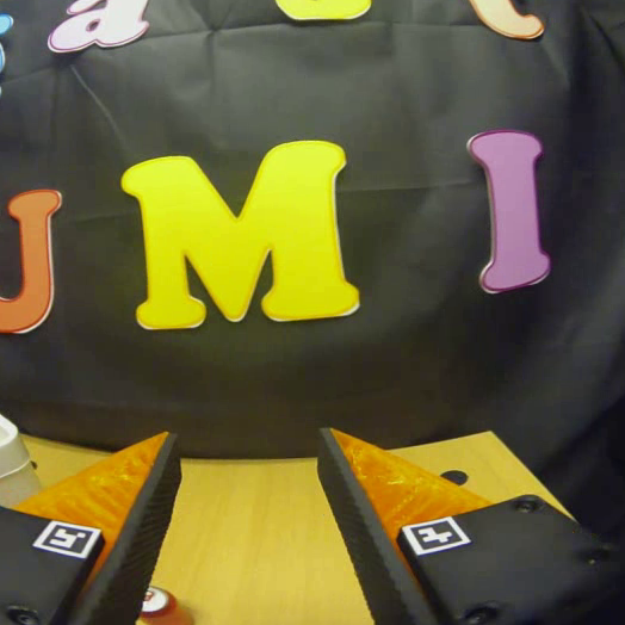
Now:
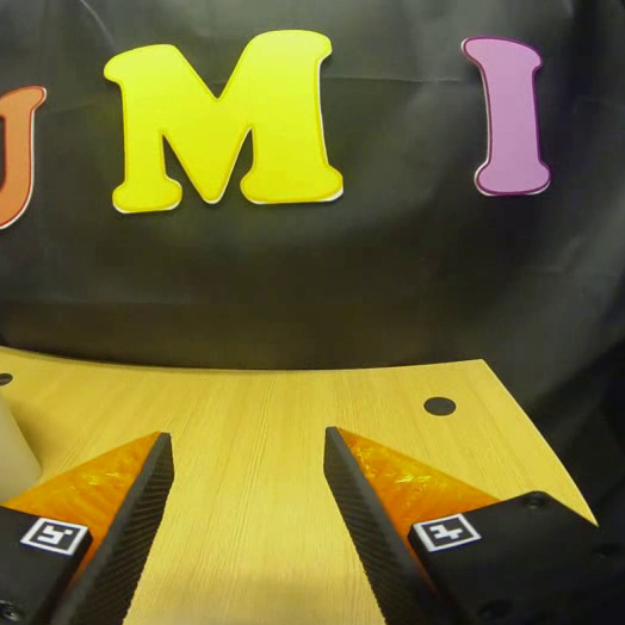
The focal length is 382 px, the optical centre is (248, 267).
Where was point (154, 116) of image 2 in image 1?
[175, 234]
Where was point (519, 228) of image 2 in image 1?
[521, 314]
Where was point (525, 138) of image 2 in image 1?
[527, 231]
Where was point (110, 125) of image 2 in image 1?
[131, 241]
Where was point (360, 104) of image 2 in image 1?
[373, 214]
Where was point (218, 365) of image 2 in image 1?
[243, 457]
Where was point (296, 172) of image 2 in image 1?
[315, 290]
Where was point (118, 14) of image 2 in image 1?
[131, 114]
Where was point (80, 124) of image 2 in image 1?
[100, 236]
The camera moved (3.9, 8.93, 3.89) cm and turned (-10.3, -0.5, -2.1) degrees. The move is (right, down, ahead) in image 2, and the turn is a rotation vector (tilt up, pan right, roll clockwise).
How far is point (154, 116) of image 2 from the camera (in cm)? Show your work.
Match in image 1: (175, 234)
Lens distortion: too large to triangulate
Depth by eye ≈ 52.7 cm
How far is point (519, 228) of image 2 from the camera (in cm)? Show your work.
Match in image 1: (521, 314)
Lens distortion: too large to triangulate
Depth by eye ≈ 52.0 cm
